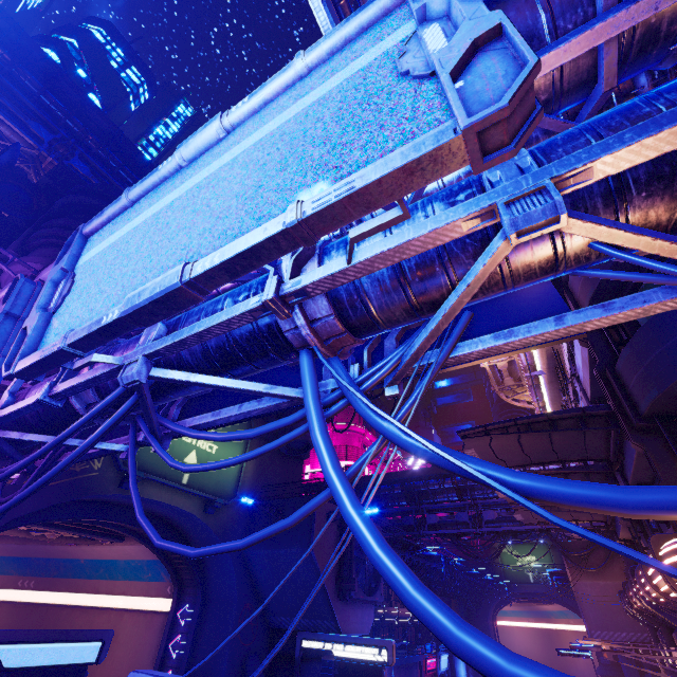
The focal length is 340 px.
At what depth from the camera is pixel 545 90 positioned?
4277 millimetres

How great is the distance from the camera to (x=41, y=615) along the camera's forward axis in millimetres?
24078

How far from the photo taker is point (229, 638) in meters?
3.33

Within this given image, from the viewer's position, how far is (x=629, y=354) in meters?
7.48

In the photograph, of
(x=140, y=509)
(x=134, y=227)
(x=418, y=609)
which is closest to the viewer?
(x=418, y=609)

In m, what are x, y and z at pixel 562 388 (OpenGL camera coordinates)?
(9.35, -2.10, -14.14)

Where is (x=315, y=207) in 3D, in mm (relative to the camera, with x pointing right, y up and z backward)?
(-179, 1026, -2658)

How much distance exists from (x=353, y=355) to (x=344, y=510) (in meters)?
3.26

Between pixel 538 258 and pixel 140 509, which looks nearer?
pixel 538 258

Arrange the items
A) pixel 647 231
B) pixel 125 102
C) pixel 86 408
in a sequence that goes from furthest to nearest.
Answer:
pixel 125 102 → pixel 86 408 → pixel 647 231

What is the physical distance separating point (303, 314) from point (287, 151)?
1.78 meters

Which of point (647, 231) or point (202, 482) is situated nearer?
point (647, 231)

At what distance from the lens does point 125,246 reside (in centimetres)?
506

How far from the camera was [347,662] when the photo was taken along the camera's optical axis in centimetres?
1570

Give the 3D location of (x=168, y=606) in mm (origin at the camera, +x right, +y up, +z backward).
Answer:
(-10980, -17341, -21891)

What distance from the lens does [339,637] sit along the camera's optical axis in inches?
648

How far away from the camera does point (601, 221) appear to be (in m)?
2.65

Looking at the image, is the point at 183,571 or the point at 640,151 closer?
the point at 640,151

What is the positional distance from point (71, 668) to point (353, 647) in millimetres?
11326

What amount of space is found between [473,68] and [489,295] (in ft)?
6.94

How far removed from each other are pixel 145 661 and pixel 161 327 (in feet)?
85.7

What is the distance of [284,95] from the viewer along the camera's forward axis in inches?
171

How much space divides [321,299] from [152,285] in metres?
1.79
